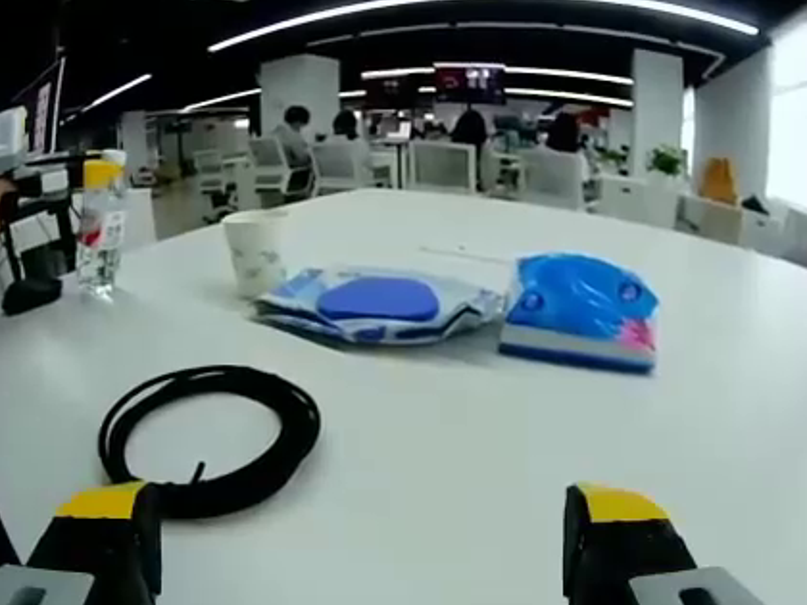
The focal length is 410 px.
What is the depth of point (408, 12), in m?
4.213
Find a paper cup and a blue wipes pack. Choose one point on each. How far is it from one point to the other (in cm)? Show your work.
Paper cup: at (250, 231), depth ≈ 38.9 cm
Blue wipes pack: at (348, 304), depth ≈ 35.6 cm
Gap in the image plane ≈ 12.1 cm
Depth gap = 38.9 − 35.6 = 3.3 cm
Total distance = √(gap in the image plane² + depth gap²) = √(12.1² + 3.3²) = 12.5 cm
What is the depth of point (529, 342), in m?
0.290
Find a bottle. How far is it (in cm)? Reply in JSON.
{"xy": [100, 225], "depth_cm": 39.2}
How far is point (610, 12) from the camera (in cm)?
315.9
